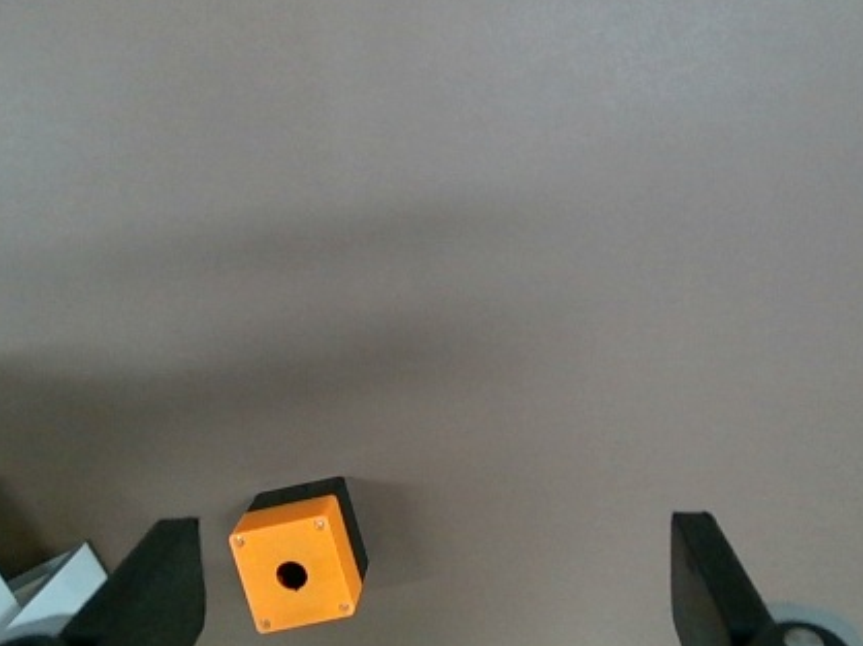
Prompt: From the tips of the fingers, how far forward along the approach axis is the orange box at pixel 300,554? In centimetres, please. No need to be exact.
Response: 37

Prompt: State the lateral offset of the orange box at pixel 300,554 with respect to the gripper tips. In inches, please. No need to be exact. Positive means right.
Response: -5

